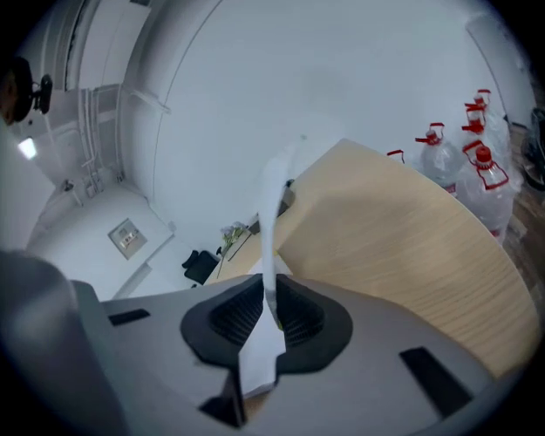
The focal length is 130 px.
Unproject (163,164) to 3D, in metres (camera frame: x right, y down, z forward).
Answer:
(-1.273, -0.613, 1.203)

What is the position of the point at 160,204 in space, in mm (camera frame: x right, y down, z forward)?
(-1806, -200, 1729)

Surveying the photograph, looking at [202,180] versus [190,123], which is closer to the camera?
[190,123]

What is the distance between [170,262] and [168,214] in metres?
0.78

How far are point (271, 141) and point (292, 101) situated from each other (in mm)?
281

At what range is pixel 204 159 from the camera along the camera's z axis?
101.3 centimetres

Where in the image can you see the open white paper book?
[270,203]

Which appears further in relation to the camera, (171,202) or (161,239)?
(161,239)

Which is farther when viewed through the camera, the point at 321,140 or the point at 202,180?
the point at 202,180

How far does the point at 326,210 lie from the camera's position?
281 millimetres

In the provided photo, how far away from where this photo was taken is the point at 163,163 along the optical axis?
1.20 meters

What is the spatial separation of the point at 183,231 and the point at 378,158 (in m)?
2.42

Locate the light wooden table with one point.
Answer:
(412, 247)

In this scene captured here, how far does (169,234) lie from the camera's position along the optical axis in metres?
1.93

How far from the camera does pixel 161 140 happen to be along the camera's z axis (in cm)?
101.7

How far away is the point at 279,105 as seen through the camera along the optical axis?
0.64m

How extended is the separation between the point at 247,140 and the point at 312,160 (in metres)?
0.47

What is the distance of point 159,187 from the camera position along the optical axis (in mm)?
1486

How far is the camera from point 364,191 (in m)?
0.22
